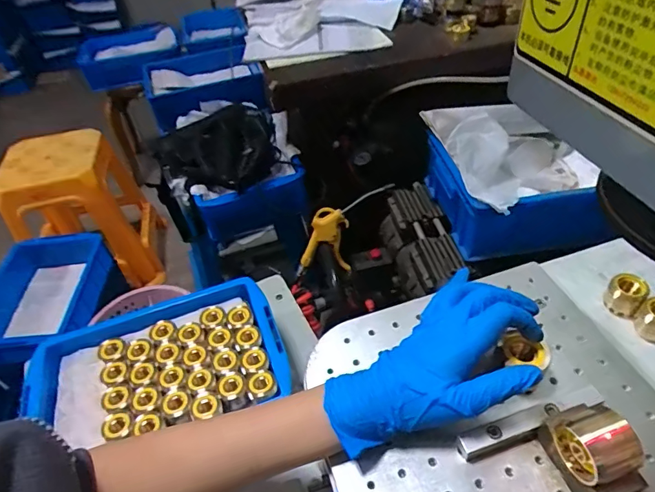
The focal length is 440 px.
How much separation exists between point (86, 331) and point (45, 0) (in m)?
2.27

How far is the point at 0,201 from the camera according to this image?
4.125ft

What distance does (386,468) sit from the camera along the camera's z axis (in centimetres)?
33.8

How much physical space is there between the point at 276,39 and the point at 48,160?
0.78 metres

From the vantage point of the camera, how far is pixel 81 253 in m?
1.24

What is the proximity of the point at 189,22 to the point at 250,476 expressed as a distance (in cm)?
213.2

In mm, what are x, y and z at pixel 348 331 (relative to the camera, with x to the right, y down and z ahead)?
(20, 83, 430)

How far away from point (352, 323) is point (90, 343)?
19.16 inches

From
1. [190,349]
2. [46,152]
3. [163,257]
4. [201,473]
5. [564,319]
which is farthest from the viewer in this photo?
[163,257]

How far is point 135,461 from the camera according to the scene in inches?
13.25

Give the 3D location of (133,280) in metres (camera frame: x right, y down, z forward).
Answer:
(-0.620, 0.110, 1.416)

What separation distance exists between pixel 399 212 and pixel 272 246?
740 millimetres

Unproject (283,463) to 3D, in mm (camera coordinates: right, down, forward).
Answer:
(-33, 163, 333)

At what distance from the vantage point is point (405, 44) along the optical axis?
85.9 centimetres

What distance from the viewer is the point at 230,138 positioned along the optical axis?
3.164 ft

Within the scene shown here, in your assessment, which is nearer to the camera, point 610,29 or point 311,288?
point 610,29

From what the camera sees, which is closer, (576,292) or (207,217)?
(576,292)

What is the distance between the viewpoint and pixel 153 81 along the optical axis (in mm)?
1541

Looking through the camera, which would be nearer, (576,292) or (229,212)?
(576,292)

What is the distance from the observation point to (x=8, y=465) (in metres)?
0.27

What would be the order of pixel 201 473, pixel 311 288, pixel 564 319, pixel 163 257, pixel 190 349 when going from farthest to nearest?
pixel 163 257 > pixel 311 288 > pixel 190 349 > pixel 564 319 > pixel 201 473

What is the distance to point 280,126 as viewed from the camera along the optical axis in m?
1.11

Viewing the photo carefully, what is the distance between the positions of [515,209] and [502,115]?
0.26m
